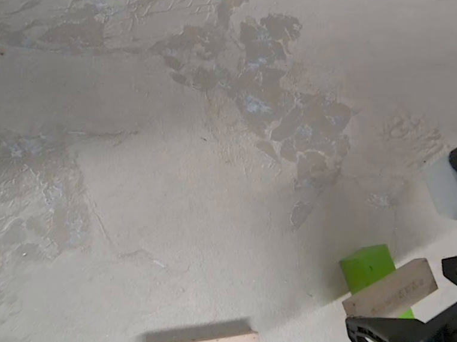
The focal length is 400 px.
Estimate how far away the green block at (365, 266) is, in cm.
30.8
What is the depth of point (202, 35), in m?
0.321
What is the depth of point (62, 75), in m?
0.277
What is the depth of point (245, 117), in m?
0.323
